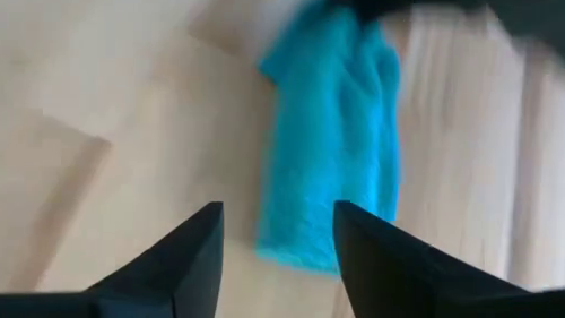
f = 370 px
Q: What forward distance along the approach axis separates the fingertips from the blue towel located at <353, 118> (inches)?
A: 3.1 inches
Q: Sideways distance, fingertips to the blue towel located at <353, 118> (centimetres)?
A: right 4.2 centimetres
